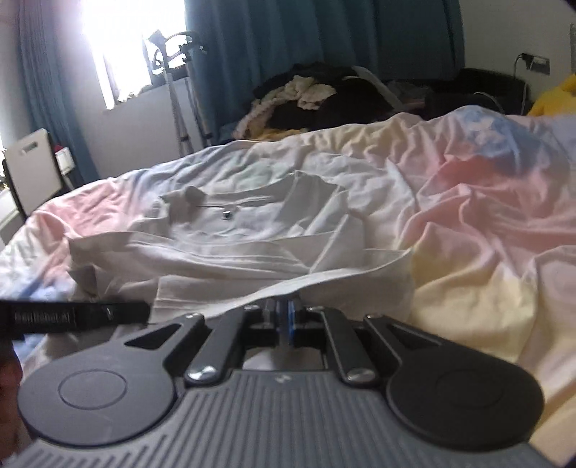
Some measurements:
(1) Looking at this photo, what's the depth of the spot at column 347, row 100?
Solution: About 100.1 cm.
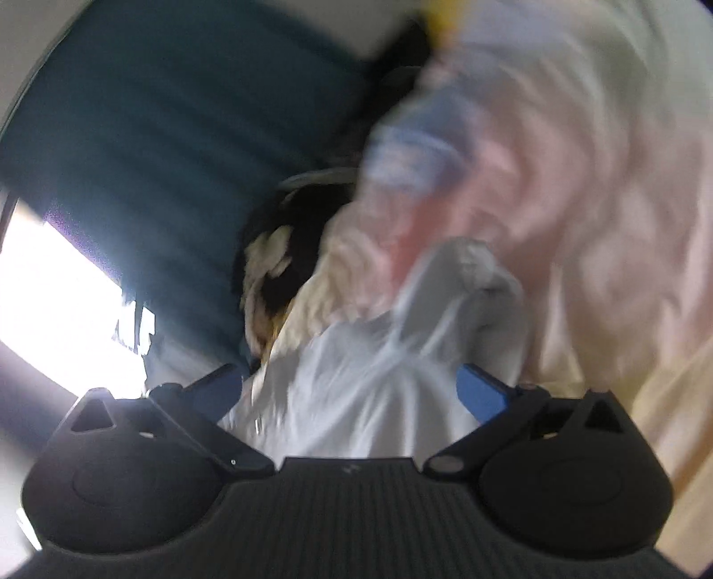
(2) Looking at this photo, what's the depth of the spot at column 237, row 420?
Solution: About 52.3 cm.
